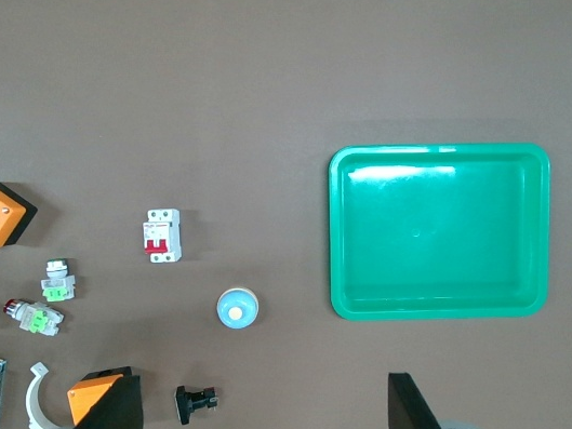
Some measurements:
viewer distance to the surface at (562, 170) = 65 centimeters
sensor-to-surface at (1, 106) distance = 65 centimeters
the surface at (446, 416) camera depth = 66 centimeters
